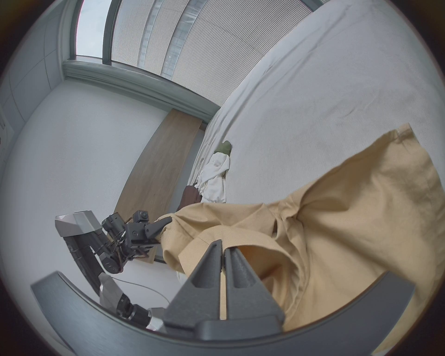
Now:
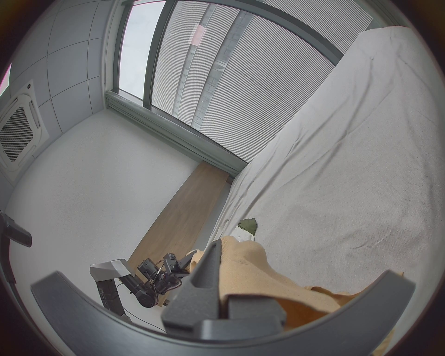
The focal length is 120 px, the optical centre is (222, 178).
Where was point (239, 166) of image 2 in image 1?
[211, 111]
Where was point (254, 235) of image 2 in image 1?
[230, 155]
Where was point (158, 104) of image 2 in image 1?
[120, 59]
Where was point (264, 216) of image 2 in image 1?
[238, 135]
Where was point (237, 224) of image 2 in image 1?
[212, 155]
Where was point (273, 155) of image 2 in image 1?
[245, 86]
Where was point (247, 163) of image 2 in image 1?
[219, 106]
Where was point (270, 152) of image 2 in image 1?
[243, 86]
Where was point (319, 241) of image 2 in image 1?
[300, 126]
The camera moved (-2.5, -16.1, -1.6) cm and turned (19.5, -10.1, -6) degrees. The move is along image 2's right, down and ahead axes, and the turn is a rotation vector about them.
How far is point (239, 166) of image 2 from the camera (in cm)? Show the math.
Match in image 1: (211, 111)
Lens distortion: too large to triangulate
Depth by eye: about 139.8 cm
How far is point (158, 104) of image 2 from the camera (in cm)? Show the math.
Match in image 1: (120, 59)
Lens distortion: too large to triangulate
Depth by eye: about 135.5 cm
